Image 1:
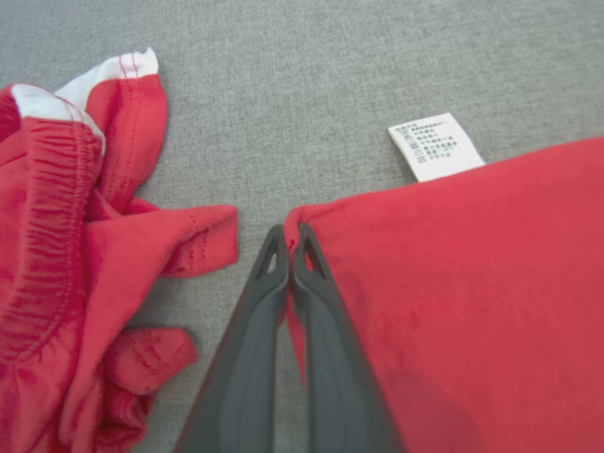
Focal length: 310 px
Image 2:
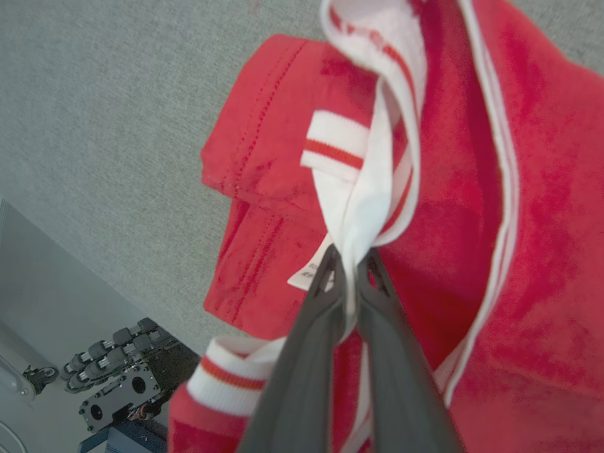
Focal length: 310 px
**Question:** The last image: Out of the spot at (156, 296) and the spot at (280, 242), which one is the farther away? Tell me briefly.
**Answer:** The spot at (156, 296), it's more distant.

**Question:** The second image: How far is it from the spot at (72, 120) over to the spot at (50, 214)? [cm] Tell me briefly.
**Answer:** Close to 7.3 centimeters.

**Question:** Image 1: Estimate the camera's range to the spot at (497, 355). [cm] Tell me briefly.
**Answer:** It's about 10.9 centimeters away.

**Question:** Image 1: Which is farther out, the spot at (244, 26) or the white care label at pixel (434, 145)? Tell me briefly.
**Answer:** Looks like the spot at (244, 26).

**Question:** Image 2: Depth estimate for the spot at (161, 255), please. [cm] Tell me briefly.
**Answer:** Its depth is about 19.8 centimeters.

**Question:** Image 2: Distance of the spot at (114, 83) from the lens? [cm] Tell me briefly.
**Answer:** Roughly 19.5 centimeters.

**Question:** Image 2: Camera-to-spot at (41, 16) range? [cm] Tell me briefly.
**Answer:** 21.7 centimeters.

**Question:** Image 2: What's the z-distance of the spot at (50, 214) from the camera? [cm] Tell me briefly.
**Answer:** Looks like 23.9 centimeters.

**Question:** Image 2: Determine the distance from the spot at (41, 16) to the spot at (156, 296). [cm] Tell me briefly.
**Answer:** 20.4 centimeters

